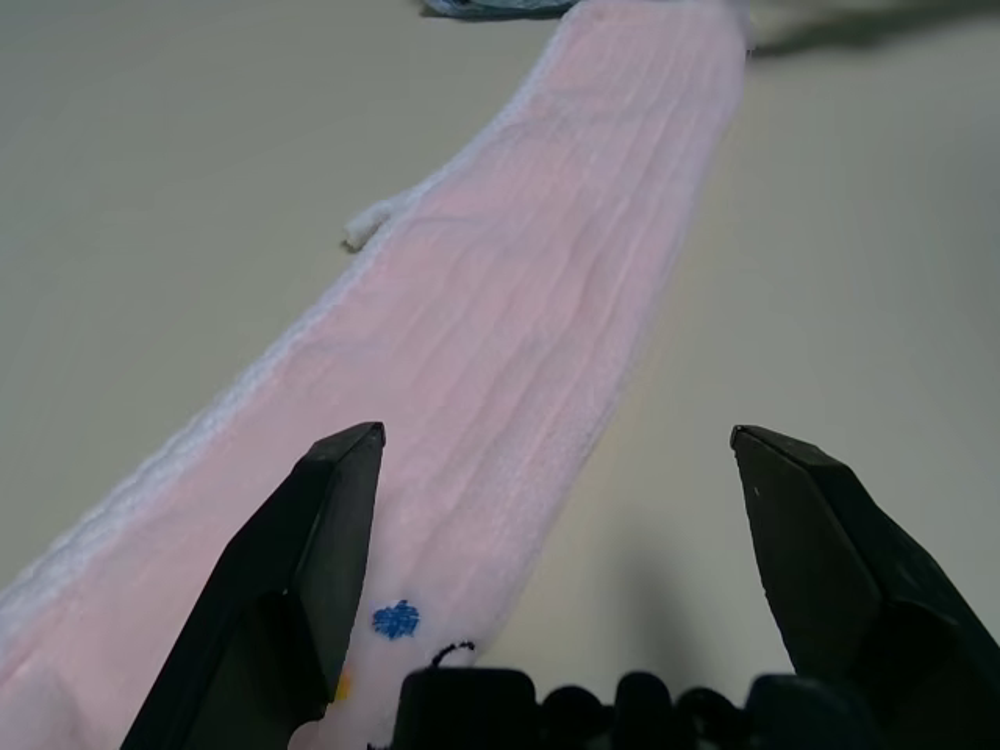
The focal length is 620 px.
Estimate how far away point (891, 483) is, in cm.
17.9
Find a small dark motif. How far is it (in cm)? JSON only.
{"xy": [396, 619], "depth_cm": 15.6}
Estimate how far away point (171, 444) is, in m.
0.205
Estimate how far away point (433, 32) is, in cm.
44.8
